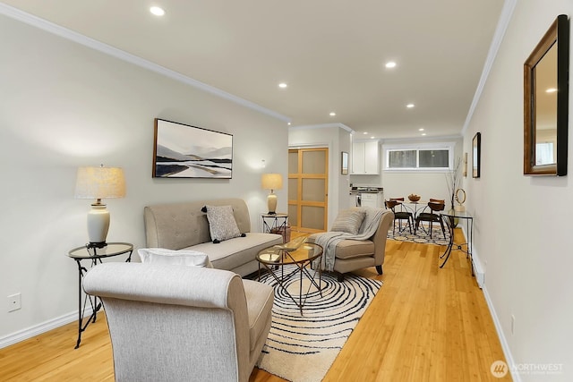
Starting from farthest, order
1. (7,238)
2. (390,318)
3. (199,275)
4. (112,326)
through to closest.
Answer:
1. (390,318)
2. (7,238)
3. (112,326)
4. (199,275)

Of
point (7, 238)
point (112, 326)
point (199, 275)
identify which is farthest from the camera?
point (7, 238)

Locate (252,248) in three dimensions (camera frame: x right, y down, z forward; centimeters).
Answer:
(-41, 68, 347)

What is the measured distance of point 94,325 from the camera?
8.48 feet

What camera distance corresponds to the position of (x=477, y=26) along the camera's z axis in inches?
94.1

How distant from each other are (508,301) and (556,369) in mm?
978

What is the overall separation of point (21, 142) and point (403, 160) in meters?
8.51

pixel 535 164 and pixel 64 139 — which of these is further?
pixel 64 139

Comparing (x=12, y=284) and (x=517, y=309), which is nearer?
(x=517, y=309)

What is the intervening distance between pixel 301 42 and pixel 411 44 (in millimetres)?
1008

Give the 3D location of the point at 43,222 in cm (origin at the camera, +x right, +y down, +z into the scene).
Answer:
(-200, 26, 242)

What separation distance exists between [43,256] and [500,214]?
3.81m

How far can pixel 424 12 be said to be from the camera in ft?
7.16

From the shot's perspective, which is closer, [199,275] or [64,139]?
[199,275]

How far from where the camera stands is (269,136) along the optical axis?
535 cm

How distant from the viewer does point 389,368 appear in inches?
77.7

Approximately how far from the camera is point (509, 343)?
2.01 m

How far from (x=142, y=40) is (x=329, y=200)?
4820mm

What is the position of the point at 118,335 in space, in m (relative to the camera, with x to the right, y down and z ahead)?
(-0.91, 0.78, 1.59)

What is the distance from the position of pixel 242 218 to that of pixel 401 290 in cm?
224

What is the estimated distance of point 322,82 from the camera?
376 centimetres

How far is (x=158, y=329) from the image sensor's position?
1.51 m

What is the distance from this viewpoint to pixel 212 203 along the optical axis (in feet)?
12.8
